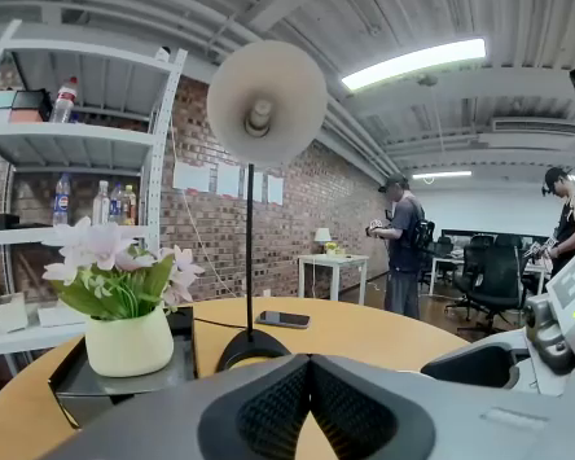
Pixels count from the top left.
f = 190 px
camera-to-point (180, 376) distance	19 cm
farther one between point (282, 87) and point (176, 104)	point (176, 104)
point (180, 215) z-depth	144 cm
foreground pick, point (231, 185) vs point (275, 174)	point (231, 185)
point (326, 126) observed depth	274 cm
range point (231, 185) to point (180, 215)	52 cm
